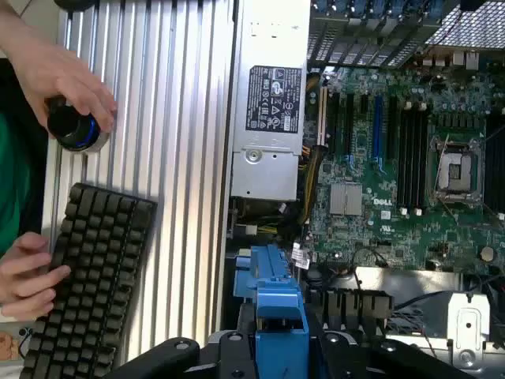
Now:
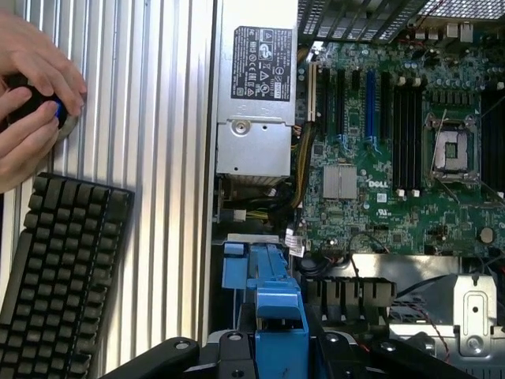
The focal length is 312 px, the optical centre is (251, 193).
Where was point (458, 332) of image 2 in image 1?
[451, 345]
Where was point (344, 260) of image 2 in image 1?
[348, 272]
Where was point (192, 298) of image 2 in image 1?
[206, 301]
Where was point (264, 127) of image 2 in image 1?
[274, 156]
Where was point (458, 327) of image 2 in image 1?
[451, 341]
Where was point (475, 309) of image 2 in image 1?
[468, 325]
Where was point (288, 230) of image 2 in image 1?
[295, 244]
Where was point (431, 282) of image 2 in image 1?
[428, 297]
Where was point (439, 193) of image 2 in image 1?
[441, 211]
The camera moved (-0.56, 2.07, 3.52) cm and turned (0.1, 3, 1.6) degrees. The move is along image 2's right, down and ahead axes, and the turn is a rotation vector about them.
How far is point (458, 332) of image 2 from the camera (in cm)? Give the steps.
Same point in image 1: (451, 345)
Lens distortion: small
Corrected for the turn = (451, 345) rotated by (-0.1, -3, -1.6) degrees = (433, 336)
Disparity in x = 433 − 458 = -25 px
Pixels from centre = 433 − 251 = 182 px
Depth = (focal length × move right − pixels from centre × move ahead) ÷ disparity = (312 × (-0.56) − 182 × 3.52) ÷ (-25) = (-174.72 − 640.64) ÷ (-25) = -815.36 ÷ (-25) = 32.6 cm
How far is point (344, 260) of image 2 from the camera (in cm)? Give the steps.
Same point in image 1: (348, 272)
Lens distortion: small
Corrected for the turn = (348, 272) rotated by (-0.1, -3, -1.6) degrees = (333, 269)
Disparity in x = 333 − 344 = -11 px
Pixels from centre = 333 − 251 = 82 px
Depth = (focal length × move right − pixels from centre × move ahead) ÷ disparity = (312 × (-0.56) − 82 × 3.52) ÷ (-11) = (-174.72 − 288.64) ÷ (-11) = -463.36 ÷ (-11) = 42.1 cm
